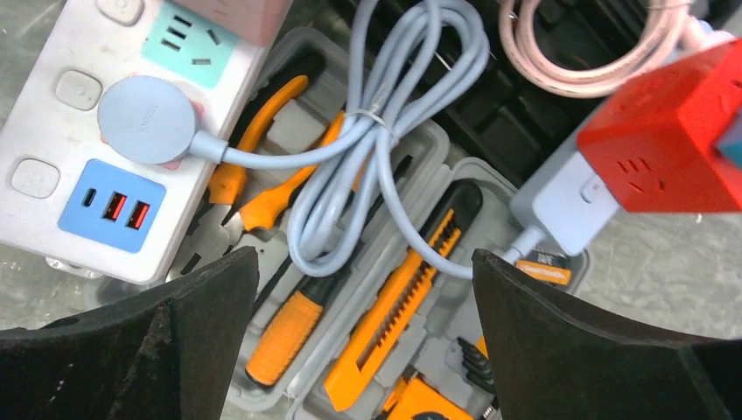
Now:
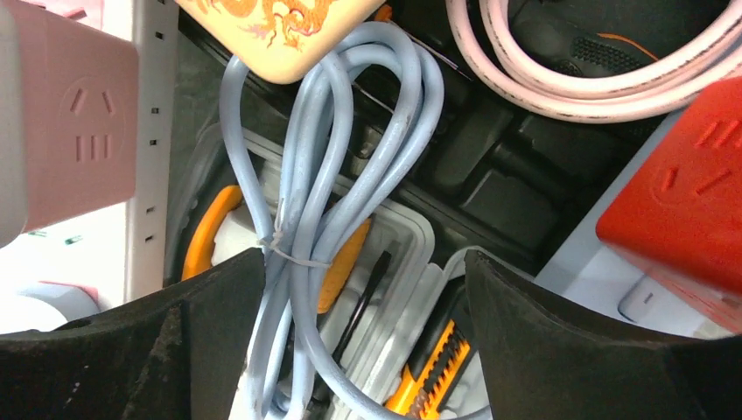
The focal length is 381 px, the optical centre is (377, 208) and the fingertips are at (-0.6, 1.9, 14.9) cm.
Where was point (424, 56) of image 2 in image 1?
[482, 28]
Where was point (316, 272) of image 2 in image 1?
[392, 140]
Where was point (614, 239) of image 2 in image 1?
[588, 141]
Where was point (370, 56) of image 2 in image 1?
[451, 17]
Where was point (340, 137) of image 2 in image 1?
[428, 55]
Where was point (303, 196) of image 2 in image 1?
[391, 88]
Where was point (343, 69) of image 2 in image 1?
[438, 14]
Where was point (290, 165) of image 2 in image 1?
[384, 64]
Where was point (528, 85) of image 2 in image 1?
[535, 66]
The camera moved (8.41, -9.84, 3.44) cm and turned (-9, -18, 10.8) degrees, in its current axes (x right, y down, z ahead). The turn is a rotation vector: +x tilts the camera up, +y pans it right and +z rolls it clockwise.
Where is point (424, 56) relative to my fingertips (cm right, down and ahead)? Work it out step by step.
Match in image 1: (482, 28)
Lens distortion: small
With the camera's turn undone = (482, 28) rotated by (9, 18, -10.8) degrees = (594, -121)
Disparity in y = -121 - 56 = -177 px
Pixels from centre = -121 - 208 = -329 px
Depth = (focal length * move down - pixels from centre * move ahead) / disparity = (381 * (-9.84) - (-329) * 3.44) / (-177) = (-3749.04 - (-1131.76)) / (-177) = -2617.28 / (-177) = 14.8 cm
Right of the camera = (x - centre x) * depth / focal length = (424 - 377) * 14.8 / 381 = 1.8 cm
Down from the camera = (y - centre y) * depth / focal length = (56 - 208) * 14.8 / 381 = -5.9 cm
From the fingertips = (right, down, depth) - fingertips = (1.8, -5.9, 14.8) - (-0.6, 1.9, 14.9) = (2.4, -7.8, -0.1) cm
Between the fingers? no
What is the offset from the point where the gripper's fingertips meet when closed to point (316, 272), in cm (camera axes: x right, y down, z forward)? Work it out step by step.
Match in image 1: (392, 140)
Lens distortion: small
With the camera's turn undone = (392, 140) rotated by (9, 18, -10.8) degrees = (500, 56)
Disparity in y = 56 - 272 = -216 px
Pixels from centre = 56 - 208 = -152 px
Depth = (focal length * move down - pixels from centre * move ahead) / disparity = (381 * (-9.84) - (-152) * 3.44) / (-216) = (-3749.04 - (-522.88)) / (-216) = -3226.16 / (-216) = 14.9 cm
Right of the camera = (x - centre x) * depth / focal length = (316 - 377) * 14.9 / 381 = -2.4 cm
Down from the camera = (y - centre y) * depth / focal length = (272 - 208) * 14.9 / 381 = 2.5 cm
From the fingertips = (right, down, depth) - fingertips = (-2.4, 2.5, 14.9) - (-0.6, 1.9, 14.9) = (-1.8, 0.6, 0.0) cm
Between the fingers? yes
